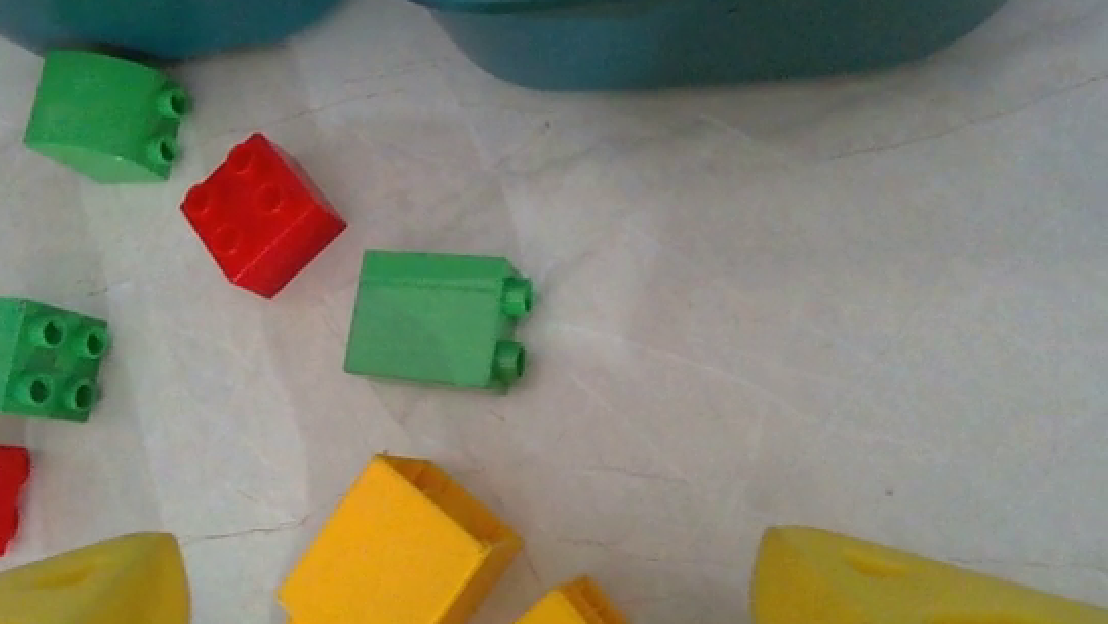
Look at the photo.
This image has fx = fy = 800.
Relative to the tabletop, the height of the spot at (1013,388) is 0.0 cm.
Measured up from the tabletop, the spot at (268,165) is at 2.0 cm.
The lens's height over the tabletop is 19.1 cm.
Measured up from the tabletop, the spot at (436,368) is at 1.5 cm.
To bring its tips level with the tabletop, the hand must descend 9.7 cm.
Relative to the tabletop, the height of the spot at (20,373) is 2.8 cm.
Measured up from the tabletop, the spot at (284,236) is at 1.8 cm.
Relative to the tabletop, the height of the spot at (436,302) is 1.6 cm.
